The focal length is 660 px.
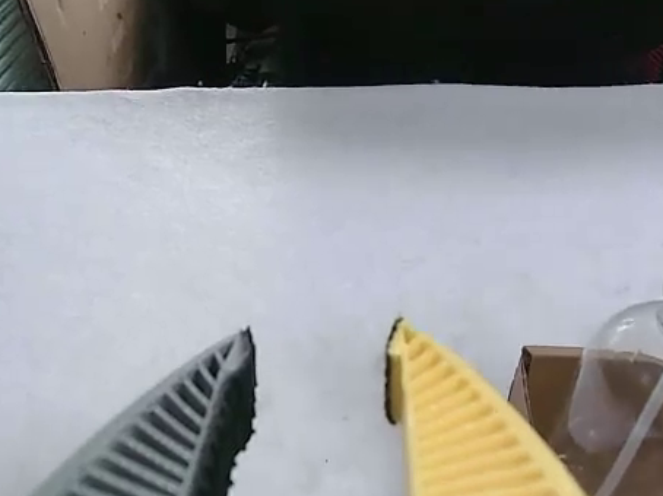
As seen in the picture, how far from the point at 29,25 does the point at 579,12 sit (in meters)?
0.723

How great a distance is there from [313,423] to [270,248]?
0.101 metres

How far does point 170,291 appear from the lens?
0.310 metres

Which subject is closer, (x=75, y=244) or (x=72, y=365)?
(x=72, y=365)

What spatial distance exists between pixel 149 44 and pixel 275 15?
816mm

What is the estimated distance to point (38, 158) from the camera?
1.293ft

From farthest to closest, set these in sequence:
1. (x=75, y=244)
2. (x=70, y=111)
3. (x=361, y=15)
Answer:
(x=361, y=15) → (x=70, y=111) → (x=75, y=244)

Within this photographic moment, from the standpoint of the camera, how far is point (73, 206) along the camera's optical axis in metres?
0.359

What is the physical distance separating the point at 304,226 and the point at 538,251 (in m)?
0.115

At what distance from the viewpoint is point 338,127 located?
0.411 metres

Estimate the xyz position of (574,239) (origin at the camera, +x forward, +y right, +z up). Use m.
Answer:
(0.328, 0.118, 0.004)

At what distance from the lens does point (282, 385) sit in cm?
27.1

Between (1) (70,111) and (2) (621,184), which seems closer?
(2) (621,184)

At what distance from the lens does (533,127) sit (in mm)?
403

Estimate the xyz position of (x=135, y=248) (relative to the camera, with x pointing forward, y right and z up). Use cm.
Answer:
(33.3, -10.1, 0.0)

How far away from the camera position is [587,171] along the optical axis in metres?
0.365

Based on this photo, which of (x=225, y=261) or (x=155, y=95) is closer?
(x=225, y=261)

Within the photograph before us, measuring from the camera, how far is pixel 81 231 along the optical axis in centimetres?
34.4

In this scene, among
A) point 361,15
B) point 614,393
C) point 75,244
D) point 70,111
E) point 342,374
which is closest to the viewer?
point 614,393

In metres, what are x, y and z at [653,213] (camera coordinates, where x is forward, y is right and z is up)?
(0.338, 0.160, 0.017)

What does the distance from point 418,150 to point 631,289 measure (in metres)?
0.140

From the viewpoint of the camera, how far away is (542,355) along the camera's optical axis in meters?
0.215

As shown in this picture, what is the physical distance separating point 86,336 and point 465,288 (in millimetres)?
173
